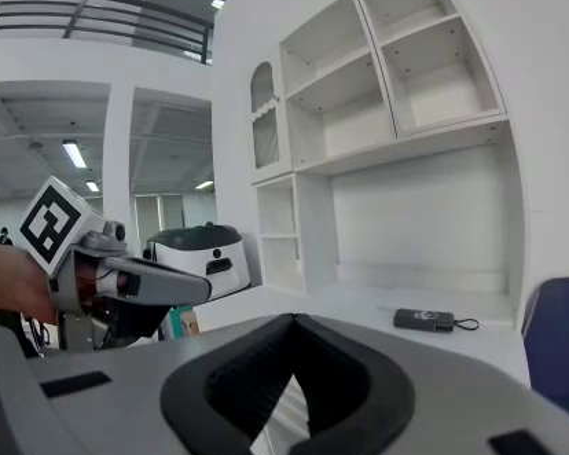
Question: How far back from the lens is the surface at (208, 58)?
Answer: 1.987m

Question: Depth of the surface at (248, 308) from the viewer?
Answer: 0.776m

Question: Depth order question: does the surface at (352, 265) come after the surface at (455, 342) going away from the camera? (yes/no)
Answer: Yes

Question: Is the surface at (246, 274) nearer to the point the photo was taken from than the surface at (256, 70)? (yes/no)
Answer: No

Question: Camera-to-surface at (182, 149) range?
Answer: 3.439m

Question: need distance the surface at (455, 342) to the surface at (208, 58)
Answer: 3.111m

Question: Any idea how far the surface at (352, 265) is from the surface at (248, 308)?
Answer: 0.486m

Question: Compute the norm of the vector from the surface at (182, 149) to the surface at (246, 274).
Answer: 3.161m

